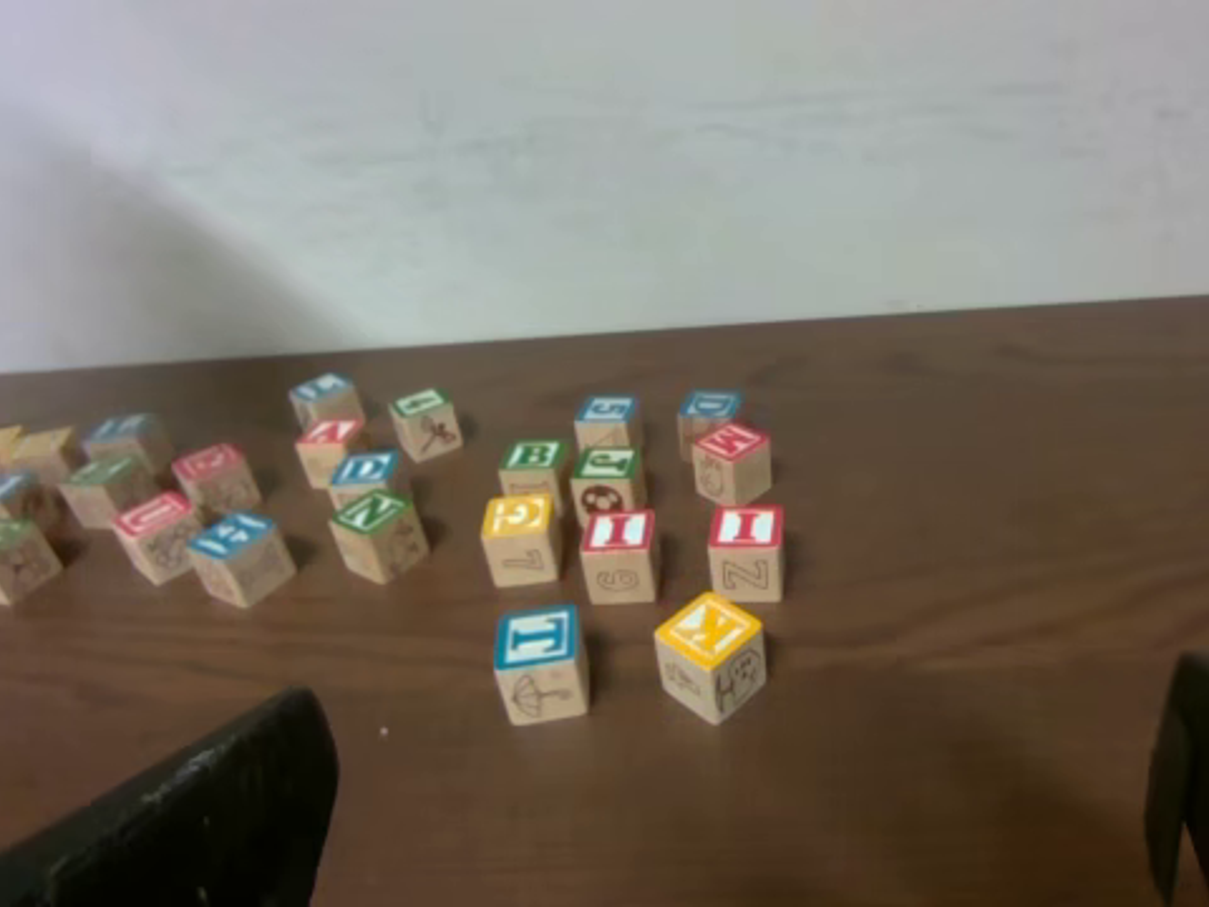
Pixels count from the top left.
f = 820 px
A grasp on the yellow block at (711, 628) requires a jaw opening of about 2.7 cm.
The yellow block at (711, 628) is at a depth of 30.4 cm.
